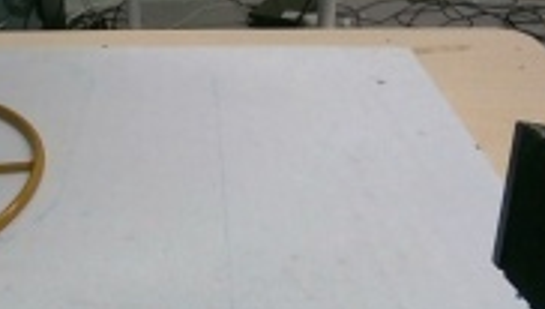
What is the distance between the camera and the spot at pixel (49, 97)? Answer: Roughly 0.350 meters.
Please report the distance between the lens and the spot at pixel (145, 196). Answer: Roughly 0.279 meters.
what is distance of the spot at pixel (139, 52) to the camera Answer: Roughly 0.407 meters.
